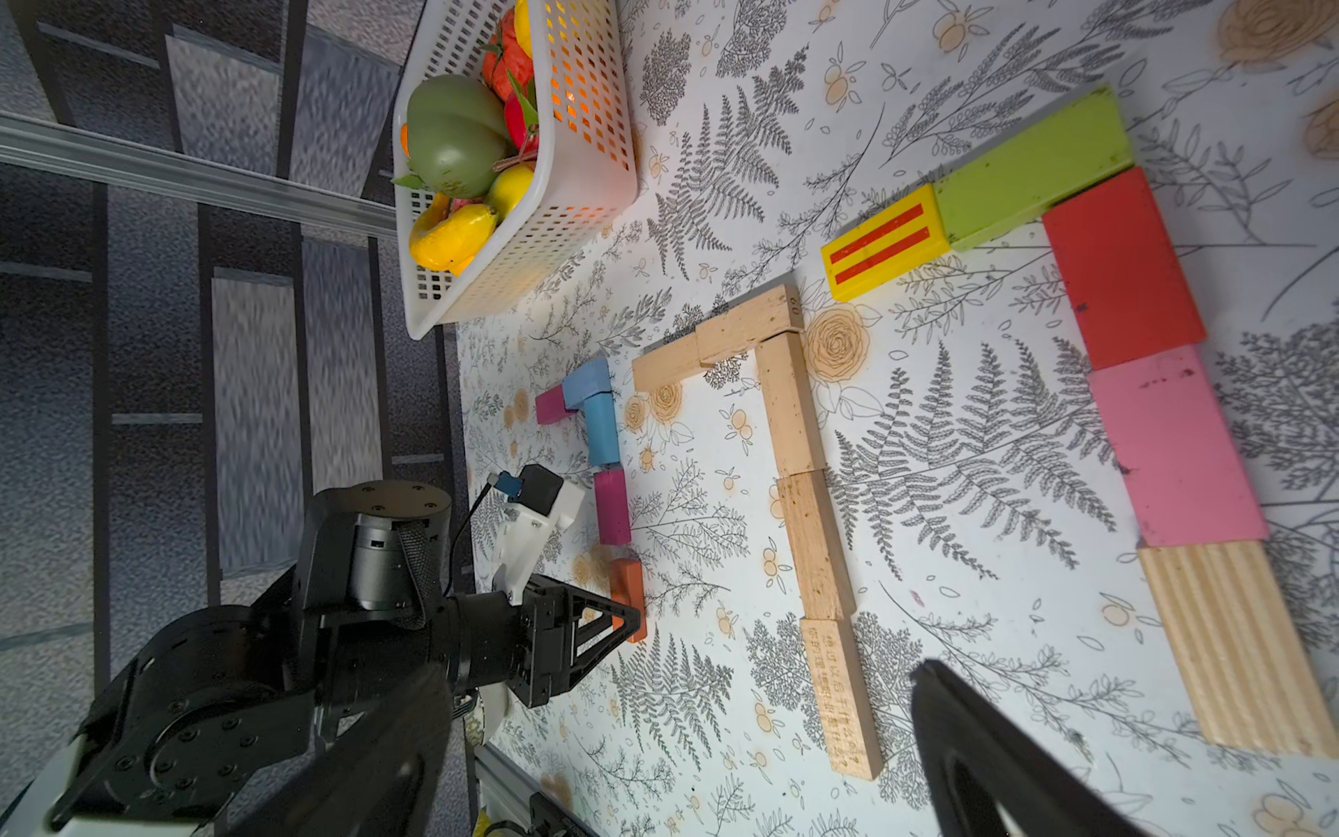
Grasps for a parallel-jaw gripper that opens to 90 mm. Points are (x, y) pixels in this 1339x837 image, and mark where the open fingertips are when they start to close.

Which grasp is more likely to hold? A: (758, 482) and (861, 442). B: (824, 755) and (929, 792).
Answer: A

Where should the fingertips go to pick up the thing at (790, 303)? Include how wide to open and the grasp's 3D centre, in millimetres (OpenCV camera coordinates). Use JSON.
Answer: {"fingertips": [[764, 469], [849, 448]], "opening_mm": 58, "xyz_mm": [76, 21, 277]}

